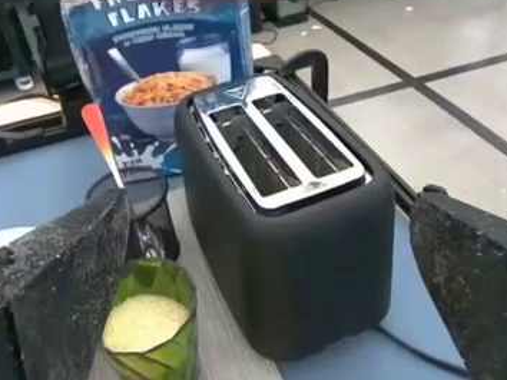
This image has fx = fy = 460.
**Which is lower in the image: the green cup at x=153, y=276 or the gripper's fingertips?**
In the image, the green cup at x=153, y=276 appears lower than the gripper's fingertips.

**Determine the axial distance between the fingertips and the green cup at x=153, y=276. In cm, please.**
Counting only the direction the gripper points, the green cup at x=153, y=276 is ahead of the jaw tips by 23.2 cm.

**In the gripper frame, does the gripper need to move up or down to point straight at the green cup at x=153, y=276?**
In the end effector's frame, pointing straight at the green cup at x=153, y=276 requires the gripper to move down.

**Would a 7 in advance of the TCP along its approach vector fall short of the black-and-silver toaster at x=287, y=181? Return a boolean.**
true

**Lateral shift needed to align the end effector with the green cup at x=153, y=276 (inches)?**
Taken left-right from the claw, the green cup at x=153, y=276 is located 2.7 in to the left.

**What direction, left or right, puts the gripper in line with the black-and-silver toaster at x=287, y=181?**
To reach the black-and-silver toaster at x=287, y=181, the hand has to go right.

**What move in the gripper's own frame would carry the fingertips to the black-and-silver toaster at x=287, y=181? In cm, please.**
The TCP reaches the black-and-silver toaster at x=287, y=181 after a tool-frame translation of 4.0 cm to the right, 10.9 cm down and 22.2 cm forward.

